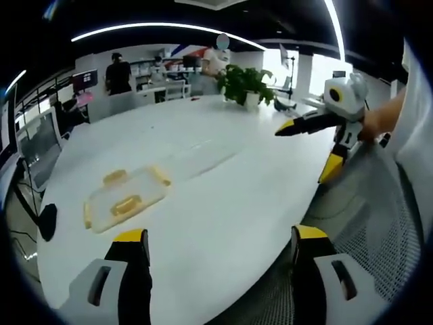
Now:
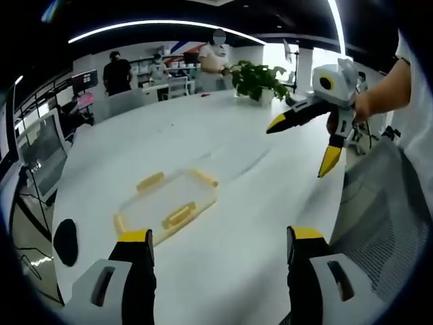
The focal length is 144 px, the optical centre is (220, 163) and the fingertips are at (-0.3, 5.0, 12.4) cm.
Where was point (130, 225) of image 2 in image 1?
[94, 211]
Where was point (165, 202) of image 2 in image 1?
[123, 195]
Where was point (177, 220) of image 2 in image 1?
[124, 209]
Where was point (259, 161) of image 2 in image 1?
[221, 163]
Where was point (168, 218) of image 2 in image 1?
[115, 206]
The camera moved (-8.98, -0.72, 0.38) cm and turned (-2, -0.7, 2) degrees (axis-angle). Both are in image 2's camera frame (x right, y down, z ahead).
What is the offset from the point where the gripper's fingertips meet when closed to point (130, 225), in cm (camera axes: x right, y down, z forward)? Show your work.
Same point in image 1: (94, 211)
Lens distortion: too large to triangulate
Depth ≈ 19.2 cm
Right of the camera ≈ -15.2 cm
Down from the camera ≈ 10.5 cm
From the fingertips = (right, down, depth) - fingertips = (-15.2, 10.5, 19.2) - (-0.3, 5.0, 12.4) = (-14.9, 5.5, 6.8) cm
Between the fingers? no
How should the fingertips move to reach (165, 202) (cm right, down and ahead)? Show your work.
Same point in image 1: (123, 195)
Lens distortion: too large to triangulate
Depth ≈ 23.9 cm
Right of the camera ≈ -9.9 cm
Down from the camera ≈ 7.0 cm
From the fingertips = (right, down, depth) - fingertips = (-9.9, 7.0, 23.9) - (-0.3, 5.0, 12.4) = (-9.6, 2.0, 11.5) cm
Between the fingers? no
